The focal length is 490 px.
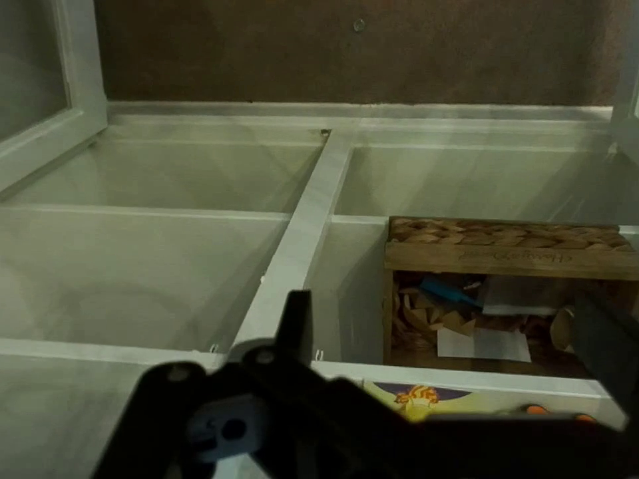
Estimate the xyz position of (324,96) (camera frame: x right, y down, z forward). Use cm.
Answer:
(1.1, -29.1, 99.3)

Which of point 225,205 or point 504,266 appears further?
point 225,205

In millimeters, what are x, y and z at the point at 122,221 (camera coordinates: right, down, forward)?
(-293, -26, 756)

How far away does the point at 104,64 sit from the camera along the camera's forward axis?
104.9cm

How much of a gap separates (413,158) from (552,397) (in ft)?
1.937

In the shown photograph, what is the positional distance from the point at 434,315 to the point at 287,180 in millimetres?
448

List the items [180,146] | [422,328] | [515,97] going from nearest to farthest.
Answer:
[422,328], [515,97], [180,146]

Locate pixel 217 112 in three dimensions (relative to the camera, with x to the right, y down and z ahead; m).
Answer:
(-0.206, -0.259, 1.010)

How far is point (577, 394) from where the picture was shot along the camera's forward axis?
40.1 cm

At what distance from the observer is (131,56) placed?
40.53 inches

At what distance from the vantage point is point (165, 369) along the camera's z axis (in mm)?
108

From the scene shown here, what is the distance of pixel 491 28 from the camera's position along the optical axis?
33.93 inches

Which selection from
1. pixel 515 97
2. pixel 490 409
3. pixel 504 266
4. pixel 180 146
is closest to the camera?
pixel 490 409

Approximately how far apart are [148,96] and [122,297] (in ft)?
1.503

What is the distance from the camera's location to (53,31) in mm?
944

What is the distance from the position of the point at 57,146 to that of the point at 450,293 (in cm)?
72.5

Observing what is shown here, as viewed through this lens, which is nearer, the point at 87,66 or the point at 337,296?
the point at 337,296

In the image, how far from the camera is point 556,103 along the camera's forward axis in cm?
90.9

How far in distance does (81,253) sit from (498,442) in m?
0.828

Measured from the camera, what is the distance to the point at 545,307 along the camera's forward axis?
0.652 m

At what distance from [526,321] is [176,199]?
751 mm

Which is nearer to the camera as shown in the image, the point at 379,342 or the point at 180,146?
the point at 379,342

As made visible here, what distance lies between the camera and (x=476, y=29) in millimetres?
869
